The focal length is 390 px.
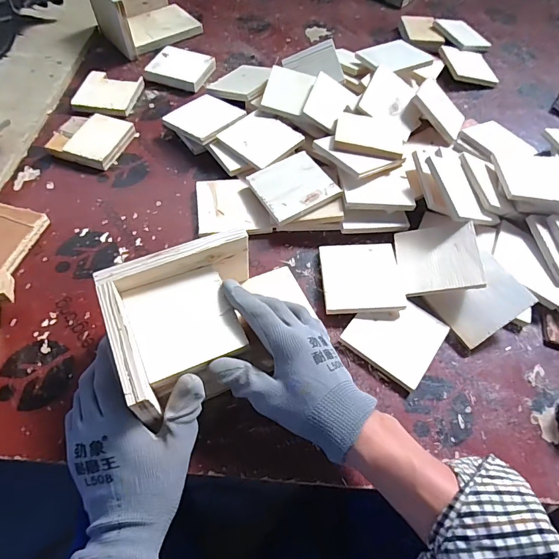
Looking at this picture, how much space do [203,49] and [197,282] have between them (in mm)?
527

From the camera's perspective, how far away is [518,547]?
24.4cm

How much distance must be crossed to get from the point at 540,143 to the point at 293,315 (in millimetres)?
521

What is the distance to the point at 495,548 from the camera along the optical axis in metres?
0.248

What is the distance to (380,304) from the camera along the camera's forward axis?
1.423ft

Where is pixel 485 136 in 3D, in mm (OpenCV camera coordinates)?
(312, -216, 589)

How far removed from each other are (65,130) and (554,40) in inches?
36.25

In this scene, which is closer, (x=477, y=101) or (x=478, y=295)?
(x=478, y=295)

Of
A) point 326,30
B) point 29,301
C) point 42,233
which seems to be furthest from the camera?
point 326,30

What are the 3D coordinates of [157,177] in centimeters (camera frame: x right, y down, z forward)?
(-16.6, -14.0, 53.1)

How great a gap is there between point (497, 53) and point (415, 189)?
46.3 centimetres

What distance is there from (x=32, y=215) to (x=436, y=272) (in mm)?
480

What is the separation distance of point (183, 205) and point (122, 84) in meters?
0.258

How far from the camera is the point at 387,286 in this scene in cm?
44.6

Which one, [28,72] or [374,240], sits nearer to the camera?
[374,240]

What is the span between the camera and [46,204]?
1.626ft

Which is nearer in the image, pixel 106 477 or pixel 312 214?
pixel 106 477

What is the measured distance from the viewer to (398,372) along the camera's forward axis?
1.326ft

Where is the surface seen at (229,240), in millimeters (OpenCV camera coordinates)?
(-48, -37, 369)

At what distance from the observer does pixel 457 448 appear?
0.375 metres

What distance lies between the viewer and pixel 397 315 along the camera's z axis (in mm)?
431

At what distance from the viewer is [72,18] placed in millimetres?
704

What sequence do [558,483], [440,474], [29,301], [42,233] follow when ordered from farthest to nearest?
[42,233] > [29,301] > [558,483] > [440,474]
